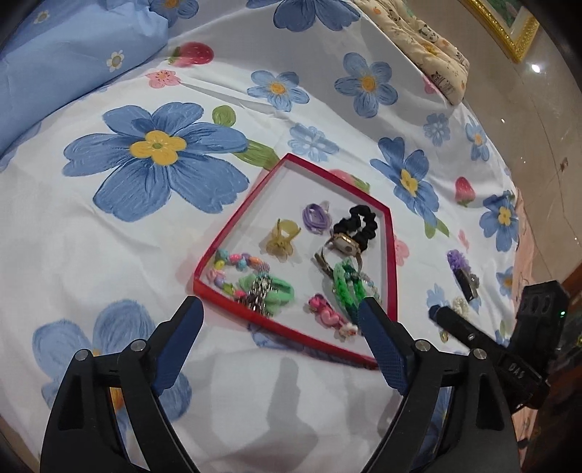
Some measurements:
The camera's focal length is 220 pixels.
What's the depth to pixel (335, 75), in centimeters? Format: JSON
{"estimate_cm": 42.3}
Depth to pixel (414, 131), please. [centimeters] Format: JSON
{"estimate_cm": 51.0}
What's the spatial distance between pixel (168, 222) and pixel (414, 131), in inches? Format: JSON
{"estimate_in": 25.8}
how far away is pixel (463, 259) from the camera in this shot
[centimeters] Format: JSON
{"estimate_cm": 43.3}
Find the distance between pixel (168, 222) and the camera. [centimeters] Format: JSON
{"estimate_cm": 21.0}
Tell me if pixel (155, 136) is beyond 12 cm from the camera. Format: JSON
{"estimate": true}
